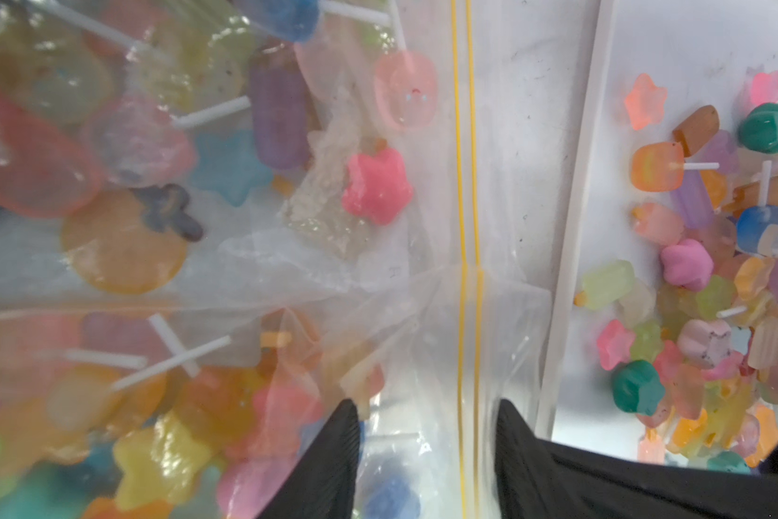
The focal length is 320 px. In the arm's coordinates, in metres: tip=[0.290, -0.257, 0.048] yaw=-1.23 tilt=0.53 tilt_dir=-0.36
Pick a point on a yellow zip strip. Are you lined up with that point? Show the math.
Yellow zip strip: at (461, 351)
Spot straight below the gripper: (406, 375)
Gap right in the image ~ 0.023 m
Gap up in the image ~ 0.007 m
Image right, in the arm's axes = (cos(yaw), sin(yaw)) = (cos(-1.23), sin(-1.23)) = (0.334, -0.942)
Image up, in the arm's axes = (-sin(yaw), cos(yaw)) = (0.942, 0.334)
Move = gap right * image right + gap up * image up = 0.023 * (0.334, -0.942) + 0.007 * (0.942, 0.334) = (0.014, -0.019) m
New position = tip + move = (0.290, -0.257) + (0.014, -0.019) = (0.304, -0.276) m
Length of the move = sqrt(0.014**2 + (-0.019)**2) = 0.024 m
Lined up (within 0.02 m)? 0.024 >= 0.02, so no
